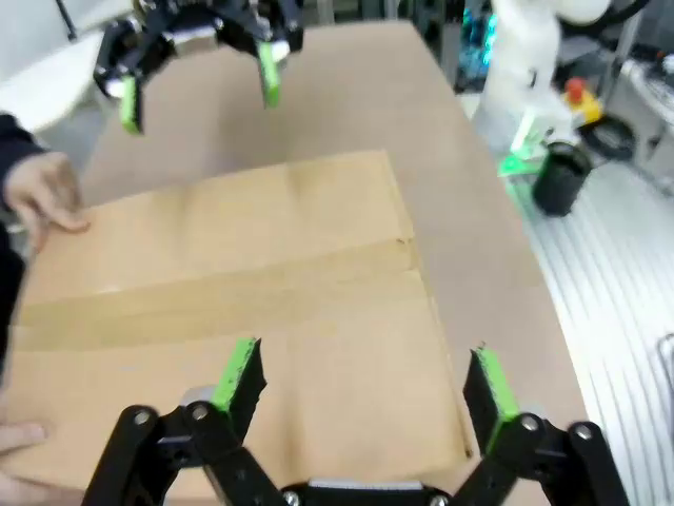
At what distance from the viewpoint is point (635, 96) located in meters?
0.649

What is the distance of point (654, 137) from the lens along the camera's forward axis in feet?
1.980

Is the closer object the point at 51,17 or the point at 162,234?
the point at 162,234

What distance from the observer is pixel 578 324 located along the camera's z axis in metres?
0.457

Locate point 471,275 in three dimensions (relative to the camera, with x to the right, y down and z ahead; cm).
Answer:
(13.1, 1.7, 36.0)

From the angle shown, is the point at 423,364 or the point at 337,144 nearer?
the point at 423,364

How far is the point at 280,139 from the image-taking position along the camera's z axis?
0.493m

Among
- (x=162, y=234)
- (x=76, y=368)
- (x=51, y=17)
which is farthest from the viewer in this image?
(x=51, y=17)

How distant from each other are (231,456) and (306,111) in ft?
1.683

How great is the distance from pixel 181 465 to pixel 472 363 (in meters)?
0.104

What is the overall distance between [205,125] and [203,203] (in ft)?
0.963

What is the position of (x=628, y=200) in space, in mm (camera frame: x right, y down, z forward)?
(544, -108, 565)

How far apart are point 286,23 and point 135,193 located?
14.00 inches

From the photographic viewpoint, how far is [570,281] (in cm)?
49.5

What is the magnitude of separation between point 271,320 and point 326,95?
1.364ft

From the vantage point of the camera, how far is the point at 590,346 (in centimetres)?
43.6

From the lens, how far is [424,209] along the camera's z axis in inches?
16.06

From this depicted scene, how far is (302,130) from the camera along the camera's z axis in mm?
499

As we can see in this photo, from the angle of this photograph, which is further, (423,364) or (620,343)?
(620,343)

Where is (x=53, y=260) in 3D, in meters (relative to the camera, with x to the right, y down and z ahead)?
(-0.261, 0.002, 0.284)

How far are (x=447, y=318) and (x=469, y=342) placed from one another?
3.0 cm

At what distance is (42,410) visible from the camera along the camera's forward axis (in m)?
0.208

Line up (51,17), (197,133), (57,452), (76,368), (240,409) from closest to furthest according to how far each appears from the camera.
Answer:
1. (240,409)
2. (57,452)
3. (76,368)
4. (197,133)
5. (51,17)
